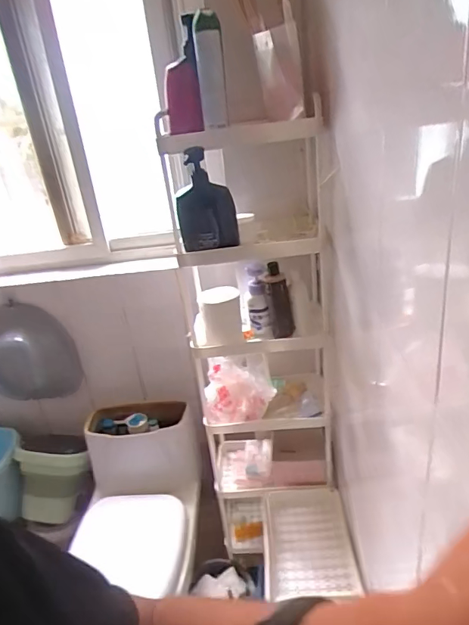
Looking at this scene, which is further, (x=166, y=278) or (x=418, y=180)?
(x=166, y=278)

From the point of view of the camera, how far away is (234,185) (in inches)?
39.93

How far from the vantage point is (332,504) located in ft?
3.869

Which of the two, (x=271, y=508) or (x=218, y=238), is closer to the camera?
(x=218, y=238)

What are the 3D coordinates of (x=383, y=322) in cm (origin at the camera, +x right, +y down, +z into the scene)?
(36.5, 2.5, 109.3)

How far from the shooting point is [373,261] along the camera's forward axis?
103.8cm

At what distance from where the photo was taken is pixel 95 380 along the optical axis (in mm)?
1672

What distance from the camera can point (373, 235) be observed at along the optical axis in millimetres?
1013

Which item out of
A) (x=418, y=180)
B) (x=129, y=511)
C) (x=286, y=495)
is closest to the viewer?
(x=418, y=180)

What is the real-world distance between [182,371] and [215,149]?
94.4 cm

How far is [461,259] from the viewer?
991 millimetres

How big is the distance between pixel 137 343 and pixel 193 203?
80.7 cm

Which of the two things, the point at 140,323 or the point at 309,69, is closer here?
the point at 309,69

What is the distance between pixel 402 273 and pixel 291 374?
425 millimetres

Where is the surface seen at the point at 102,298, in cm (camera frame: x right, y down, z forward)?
(-45.1, -4.8, 152.0)

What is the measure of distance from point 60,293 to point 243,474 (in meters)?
0.844

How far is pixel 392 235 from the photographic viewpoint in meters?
1.012

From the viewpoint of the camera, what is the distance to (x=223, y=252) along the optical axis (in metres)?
0.928

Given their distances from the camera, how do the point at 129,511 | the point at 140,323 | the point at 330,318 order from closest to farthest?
1. the point at 330,318
2. the point at 129,511
3. the point at 140,323

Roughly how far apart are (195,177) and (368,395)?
68.0 cm

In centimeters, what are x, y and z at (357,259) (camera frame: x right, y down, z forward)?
(28.1, -12.2, 101.9)

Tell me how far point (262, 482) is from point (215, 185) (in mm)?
815

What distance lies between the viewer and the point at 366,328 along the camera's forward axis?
3.572 ft
